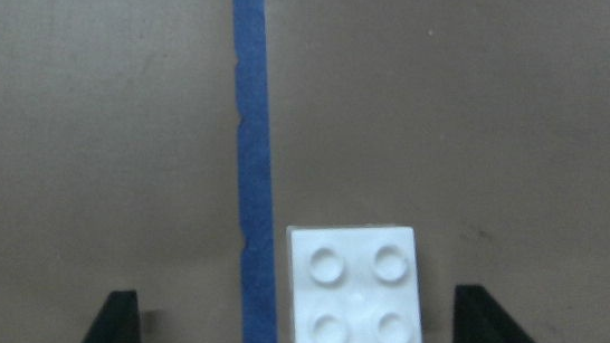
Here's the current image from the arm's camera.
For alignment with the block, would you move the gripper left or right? Right.
